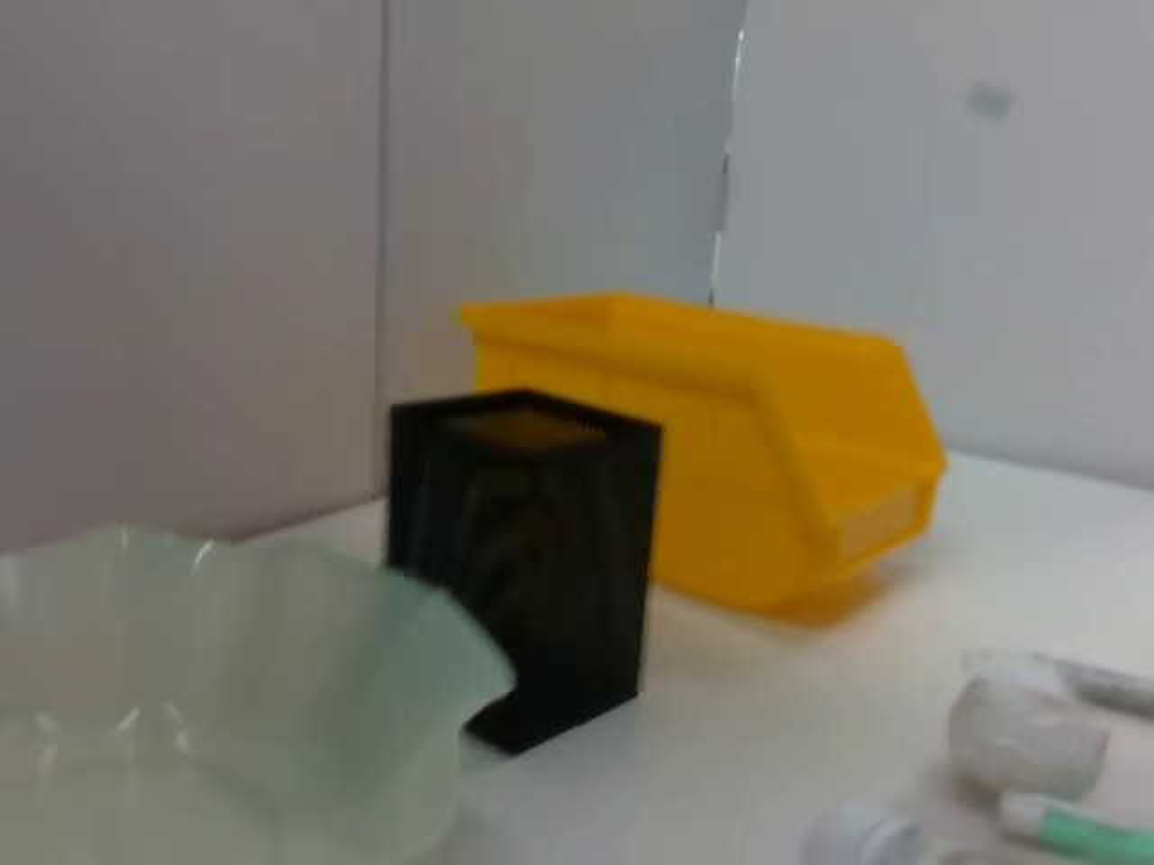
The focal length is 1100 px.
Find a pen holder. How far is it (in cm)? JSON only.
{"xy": [525, 561], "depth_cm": 35.2}
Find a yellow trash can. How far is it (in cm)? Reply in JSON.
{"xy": [722, 453], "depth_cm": 48.2}
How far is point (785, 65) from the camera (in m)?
0.875
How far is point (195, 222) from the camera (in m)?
0.482
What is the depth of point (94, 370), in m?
0.458
